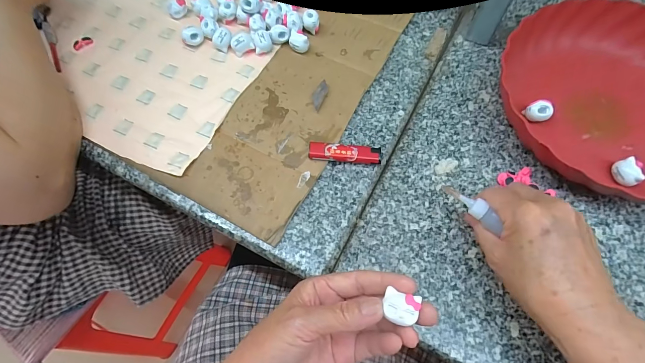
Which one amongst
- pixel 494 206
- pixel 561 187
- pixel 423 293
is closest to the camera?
pixel 494 206

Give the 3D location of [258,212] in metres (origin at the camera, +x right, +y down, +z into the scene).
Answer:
(-0.063, 0.031, 0.315)

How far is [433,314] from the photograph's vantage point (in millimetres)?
220

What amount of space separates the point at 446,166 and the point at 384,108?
0.311 ft

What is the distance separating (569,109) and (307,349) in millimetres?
379

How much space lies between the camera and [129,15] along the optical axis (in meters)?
0.430

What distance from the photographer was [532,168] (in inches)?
13.23

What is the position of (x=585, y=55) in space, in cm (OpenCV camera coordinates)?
(32.3, -15.6, 39.2)

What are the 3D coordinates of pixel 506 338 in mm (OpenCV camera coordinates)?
(157, 134, 272)

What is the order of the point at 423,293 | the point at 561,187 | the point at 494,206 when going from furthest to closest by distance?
the point at 561,187, the point at 423,293, the point at 494,206

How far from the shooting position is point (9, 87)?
1.023 ft

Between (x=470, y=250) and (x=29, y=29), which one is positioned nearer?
(x=470, y=250)

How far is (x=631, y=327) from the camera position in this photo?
8.03 inches

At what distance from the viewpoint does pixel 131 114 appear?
1.213ft

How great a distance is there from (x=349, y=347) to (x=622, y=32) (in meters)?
0.469

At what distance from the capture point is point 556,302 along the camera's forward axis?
0.699ft

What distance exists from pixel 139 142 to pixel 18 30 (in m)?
0.166

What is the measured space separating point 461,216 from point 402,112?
0.434 feet

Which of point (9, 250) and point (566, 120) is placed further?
point (9, 250)

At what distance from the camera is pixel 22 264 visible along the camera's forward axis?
0.419m

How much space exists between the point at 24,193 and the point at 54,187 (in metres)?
0.024

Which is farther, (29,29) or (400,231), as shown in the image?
(29,29)

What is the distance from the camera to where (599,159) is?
337 mm
